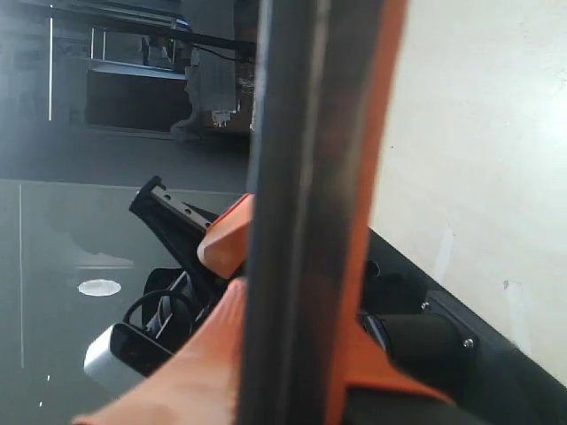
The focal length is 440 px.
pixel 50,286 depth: 1.226 meters
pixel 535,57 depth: 0.412 meters
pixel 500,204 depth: 0.435 meters
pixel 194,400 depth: 0.064 meters
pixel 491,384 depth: 0.416 meters
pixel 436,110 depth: 0.546 meters
